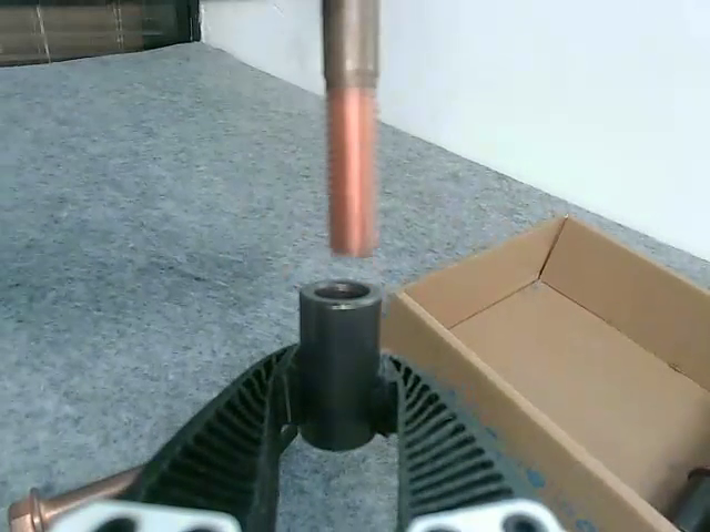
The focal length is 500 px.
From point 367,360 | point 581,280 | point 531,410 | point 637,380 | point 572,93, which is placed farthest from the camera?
point 572,93

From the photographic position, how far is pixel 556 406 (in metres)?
0.25

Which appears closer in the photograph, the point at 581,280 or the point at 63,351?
the point at 63,351

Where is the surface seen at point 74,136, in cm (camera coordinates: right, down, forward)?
(-24.7, -10.9, 42.2)

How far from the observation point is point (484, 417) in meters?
0.20

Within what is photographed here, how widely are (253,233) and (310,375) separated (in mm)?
248

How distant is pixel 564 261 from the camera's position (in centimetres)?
32.0

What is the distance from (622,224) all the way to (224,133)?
0.37 meters

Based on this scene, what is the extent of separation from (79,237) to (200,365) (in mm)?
137

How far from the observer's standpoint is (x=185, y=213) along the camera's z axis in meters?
0.35

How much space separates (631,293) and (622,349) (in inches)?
1.31

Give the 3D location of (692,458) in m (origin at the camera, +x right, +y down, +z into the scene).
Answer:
(0.154, 0.091, 0.237)

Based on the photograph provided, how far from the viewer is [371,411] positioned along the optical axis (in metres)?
0.11

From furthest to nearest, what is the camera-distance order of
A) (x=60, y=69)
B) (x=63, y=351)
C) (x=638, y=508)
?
(x=60, y=69)
(x=63, y=351)
(x=638, y=508)

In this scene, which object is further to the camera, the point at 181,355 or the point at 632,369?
the point at 632,369

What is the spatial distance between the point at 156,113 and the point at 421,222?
0.29 metres

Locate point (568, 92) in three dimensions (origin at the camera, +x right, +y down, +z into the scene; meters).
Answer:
(0.168, -0.147, 0.422)

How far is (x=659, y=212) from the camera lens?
0.41 metres

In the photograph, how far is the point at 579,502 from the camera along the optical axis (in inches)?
6.95

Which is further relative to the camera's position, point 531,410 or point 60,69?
point 60,69

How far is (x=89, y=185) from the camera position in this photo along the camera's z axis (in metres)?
0.36

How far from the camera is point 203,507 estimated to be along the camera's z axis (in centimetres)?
7.7

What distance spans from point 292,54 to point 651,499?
1.864ft
